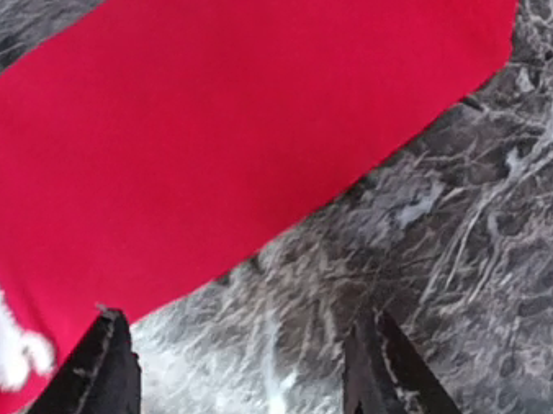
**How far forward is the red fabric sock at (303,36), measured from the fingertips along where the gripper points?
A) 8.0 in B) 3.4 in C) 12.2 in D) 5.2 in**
B) 3.4 in

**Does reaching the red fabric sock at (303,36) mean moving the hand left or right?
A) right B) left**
A) right

